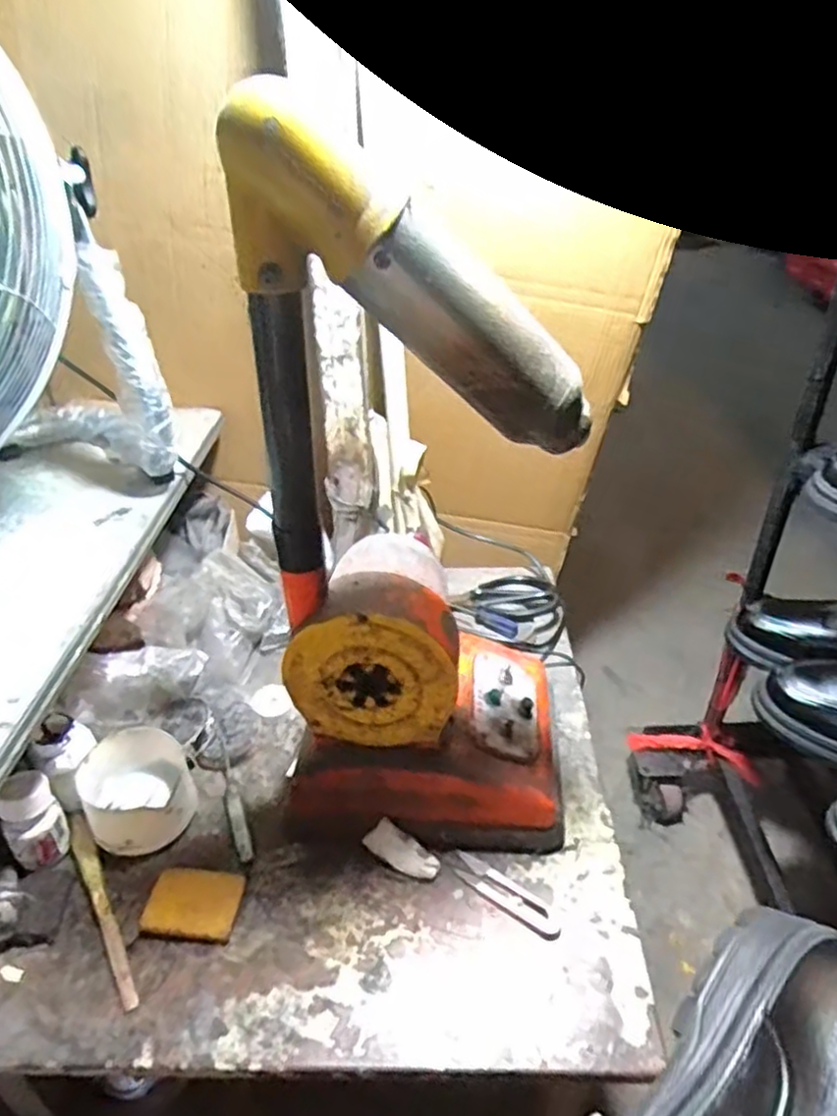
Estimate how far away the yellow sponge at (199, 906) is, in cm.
54.5
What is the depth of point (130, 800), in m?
0.572
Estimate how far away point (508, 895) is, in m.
0.551
